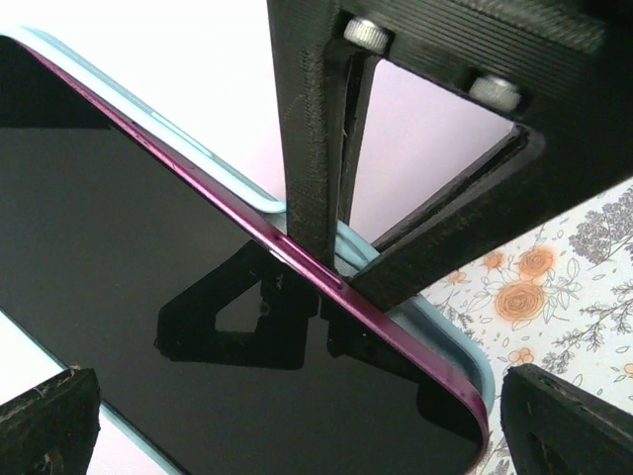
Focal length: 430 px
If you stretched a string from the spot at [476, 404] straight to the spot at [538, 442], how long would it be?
I get 13 mm.

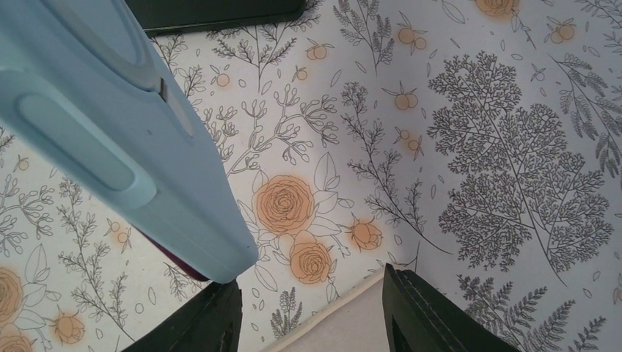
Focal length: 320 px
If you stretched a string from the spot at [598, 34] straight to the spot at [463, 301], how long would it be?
I get 201 mm.

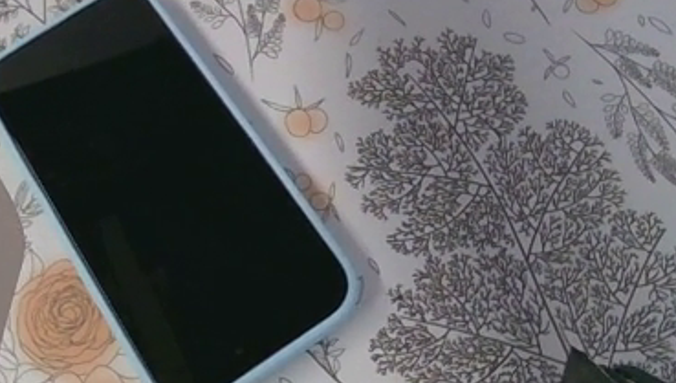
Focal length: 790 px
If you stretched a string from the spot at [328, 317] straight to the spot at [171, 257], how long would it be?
I get 54 mm.

